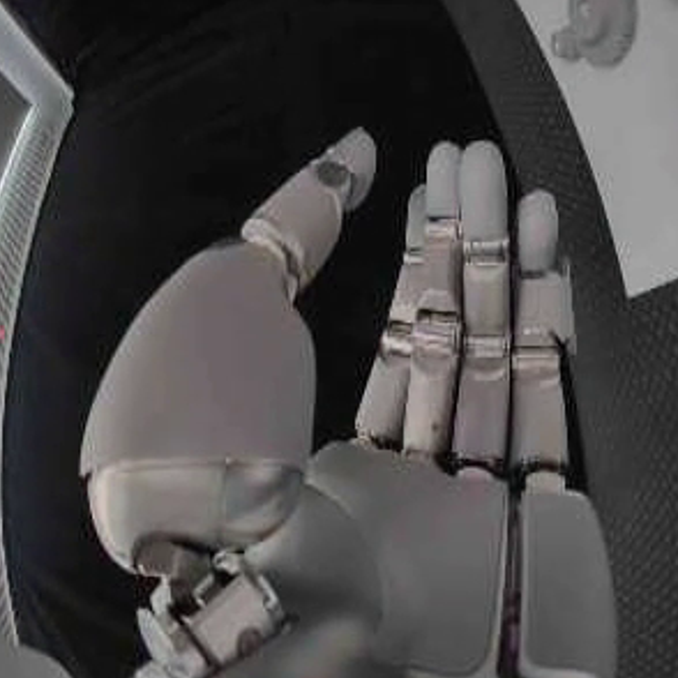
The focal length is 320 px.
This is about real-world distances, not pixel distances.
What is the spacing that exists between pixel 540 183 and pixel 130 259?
1.145 m

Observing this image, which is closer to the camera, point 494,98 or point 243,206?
point 494,98

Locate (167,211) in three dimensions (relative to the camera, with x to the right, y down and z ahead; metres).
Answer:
(-0.590, -0.329, 0.934)

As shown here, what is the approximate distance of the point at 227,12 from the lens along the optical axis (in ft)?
3.388

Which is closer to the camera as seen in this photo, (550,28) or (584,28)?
(584,28)

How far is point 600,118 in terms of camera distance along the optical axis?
0.153 metres

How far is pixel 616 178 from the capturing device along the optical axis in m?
0.156

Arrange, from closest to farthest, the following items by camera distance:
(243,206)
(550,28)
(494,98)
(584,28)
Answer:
(584,28), (550,28), (494,98), (243,206)

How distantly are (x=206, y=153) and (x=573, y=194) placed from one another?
1059 millimetres

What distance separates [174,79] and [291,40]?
0.554 m

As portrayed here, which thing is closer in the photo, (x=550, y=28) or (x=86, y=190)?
(x=550, y=28)

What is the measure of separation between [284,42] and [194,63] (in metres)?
0.427

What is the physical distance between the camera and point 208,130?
949 mm

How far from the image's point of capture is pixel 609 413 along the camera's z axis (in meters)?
0.224

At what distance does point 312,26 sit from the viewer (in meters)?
0.926

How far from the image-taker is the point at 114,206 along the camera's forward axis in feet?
3.272

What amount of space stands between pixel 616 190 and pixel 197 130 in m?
1.198

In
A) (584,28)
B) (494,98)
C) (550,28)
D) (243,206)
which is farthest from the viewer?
(243,206)

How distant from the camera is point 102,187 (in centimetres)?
103.1

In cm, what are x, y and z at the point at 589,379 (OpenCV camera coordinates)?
(24.4, 4.3, 25.3)

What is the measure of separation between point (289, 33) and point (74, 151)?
3.977 ft

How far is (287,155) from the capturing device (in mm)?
858

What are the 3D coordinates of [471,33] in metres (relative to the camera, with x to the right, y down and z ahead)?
(0.190, -0.334, 0.324)
